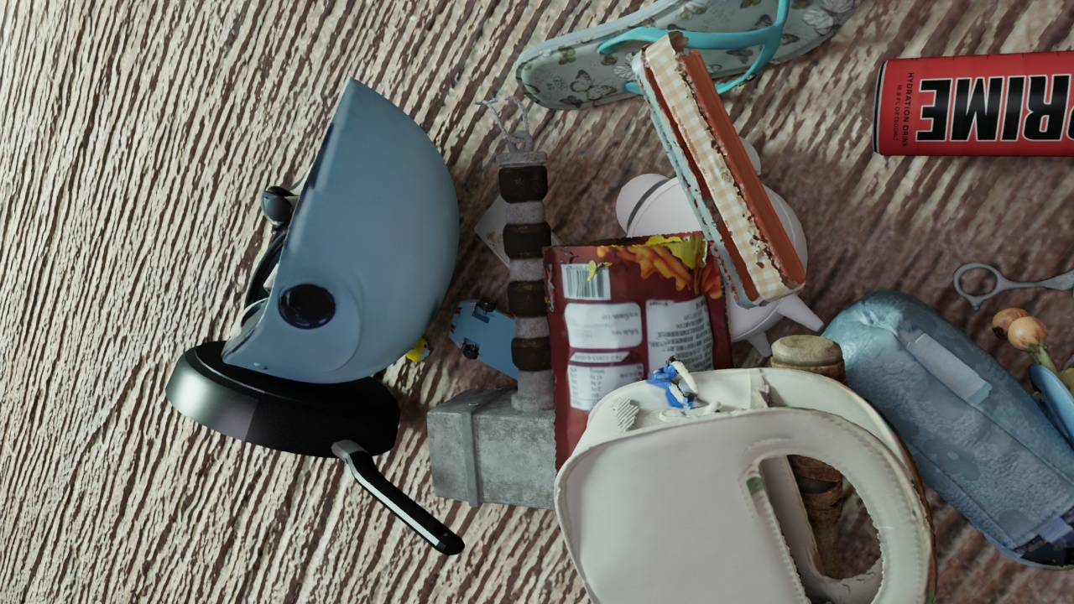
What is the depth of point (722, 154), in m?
0.461
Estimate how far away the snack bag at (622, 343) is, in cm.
52.2
